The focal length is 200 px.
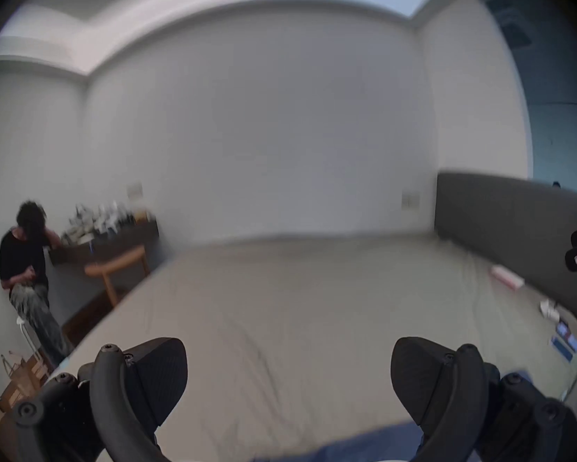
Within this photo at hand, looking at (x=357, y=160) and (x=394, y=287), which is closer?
(x=394, y=287)

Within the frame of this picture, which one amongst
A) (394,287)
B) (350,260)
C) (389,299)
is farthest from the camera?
(350,260)

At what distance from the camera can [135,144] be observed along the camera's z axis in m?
1.222

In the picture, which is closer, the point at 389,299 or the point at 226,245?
the point at 389,299

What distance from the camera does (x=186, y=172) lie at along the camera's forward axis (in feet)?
4.288

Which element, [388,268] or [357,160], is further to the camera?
[357,160]

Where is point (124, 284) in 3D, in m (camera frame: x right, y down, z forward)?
(-1.116, 0.338, 1.013)

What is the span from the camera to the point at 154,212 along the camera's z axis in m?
1.373

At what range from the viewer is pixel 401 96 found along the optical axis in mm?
1166

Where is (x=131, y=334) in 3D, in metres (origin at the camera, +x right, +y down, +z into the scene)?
(-0.565, 0.355, 0.494)

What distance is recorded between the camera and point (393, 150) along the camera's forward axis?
1285 mm

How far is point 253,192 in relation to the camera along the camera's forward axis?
4.455ft

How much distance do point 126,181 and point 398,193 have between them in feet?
7.307

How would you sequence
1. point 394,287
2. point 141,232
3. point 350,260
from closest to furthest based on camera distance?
point 394,287, point 350,260, point 141,232

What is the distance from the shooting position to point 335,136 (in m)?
1.266

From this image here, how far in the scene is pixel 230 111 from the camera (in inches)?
47.44

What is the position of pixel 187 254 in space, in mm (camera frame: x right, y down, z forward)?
(-702, 156, 1263)

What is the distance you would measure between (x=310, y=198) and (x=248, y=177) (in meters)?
0.461

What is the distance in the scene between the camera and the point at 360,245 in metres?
1.257

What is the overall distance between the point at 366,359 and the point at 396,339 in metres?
0.123

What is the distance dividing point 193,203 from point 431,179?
188.7 cm

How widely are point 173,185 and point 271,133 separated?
2.690 ft

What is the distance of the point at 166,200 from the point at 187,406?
1436mm
